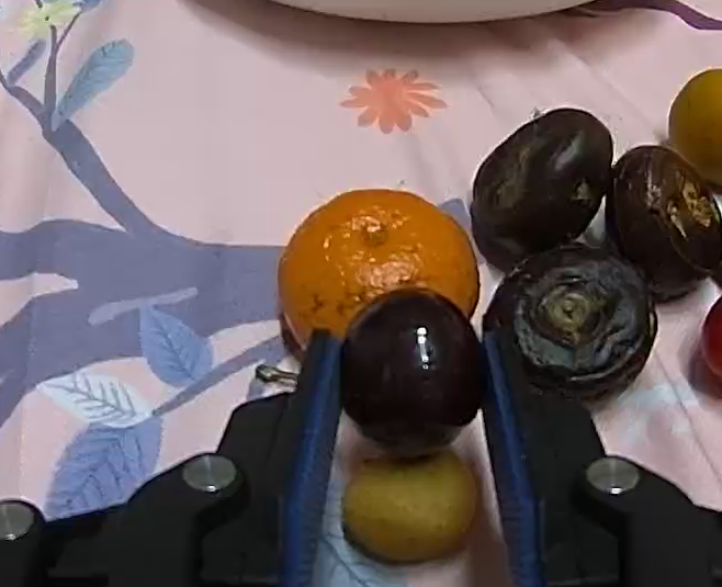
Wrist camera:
Q1. Tell me the distance between the camera and pixel (179, 363). Give it in cm. Leave out the unit.
A1. 16.4

Q2. How far back from the lens is pixel (66, 435) (cm)? Leave out the unit.
A2. 15.2

Q3. Along the viewing direction, how far away is pixel (594, 150) (cm)? Leave out the unit.
A3. 15.9

Q4. How much more distant from the viewpoint is pixel (237, 247) than pixel (90, 403) (cm)? Leave out the unit.
A4. 2.8

Q5. Taking depth into account, what's the distance between pixel (66, 435) and pixel (237, 247) (cm)? Leave out the unit.
A5. 7.0

